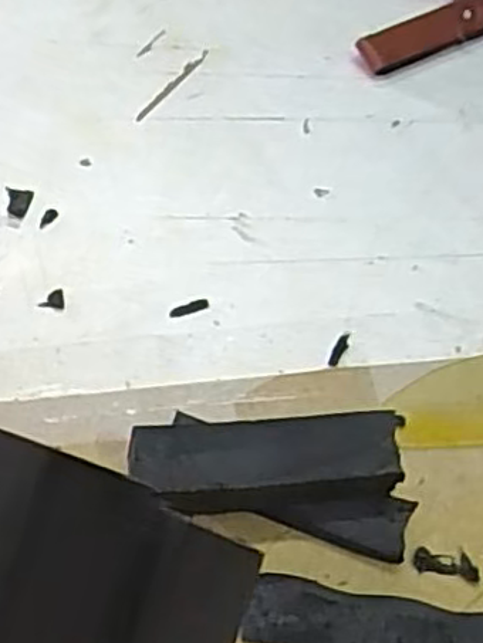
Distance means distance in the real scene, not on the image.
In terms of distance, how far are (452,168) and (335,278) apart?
0.291ft

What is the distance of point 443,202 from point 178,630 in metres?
0.308

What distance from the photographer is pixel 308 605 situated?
0.270 meters

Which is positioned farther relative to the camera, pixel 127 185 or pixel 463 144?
pixel 463 144

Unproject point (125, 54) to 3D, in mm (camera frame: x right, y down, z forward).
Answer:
(-57, -132, 426)

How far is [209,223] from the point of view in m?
0.366

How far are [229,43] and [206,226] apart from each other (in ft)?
0.401

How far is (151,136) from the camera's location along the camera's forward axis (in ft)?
1.301

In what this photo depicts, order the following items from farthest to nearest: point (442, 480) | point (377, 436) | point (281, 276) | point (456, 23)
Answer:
1. point (456, 23)
2. point (281, 276)
3. point (442, 480)
4. point (377, 436)

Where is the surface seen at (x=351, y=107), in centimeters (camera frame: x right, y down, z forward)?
(5.1, -10.1, 41.8)

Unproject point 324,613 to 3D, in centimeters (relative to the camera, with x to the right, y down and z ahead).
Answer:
(2.4, 8.8, 27.0)

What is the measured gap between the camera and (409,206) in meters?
0.385

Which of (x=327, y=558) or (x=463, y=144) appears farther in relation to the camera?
(x=463, y=144)

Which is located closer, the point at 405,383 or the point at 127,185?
the point at 405,383

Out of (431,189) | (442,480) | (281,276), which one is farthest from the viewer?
(431,189)

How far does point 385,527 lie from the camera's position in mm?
284

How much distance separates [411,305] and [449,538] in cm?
9.6

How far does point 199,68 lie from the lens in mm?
423

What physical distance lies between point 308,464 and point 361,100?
21.6 cm

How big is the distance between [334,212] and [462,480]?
128mm

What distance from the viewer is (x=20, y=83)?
404mm

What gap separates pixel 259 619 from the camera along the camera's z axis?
263 millimetres

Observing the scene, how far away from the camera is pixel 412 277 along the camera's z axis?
36.2 cm
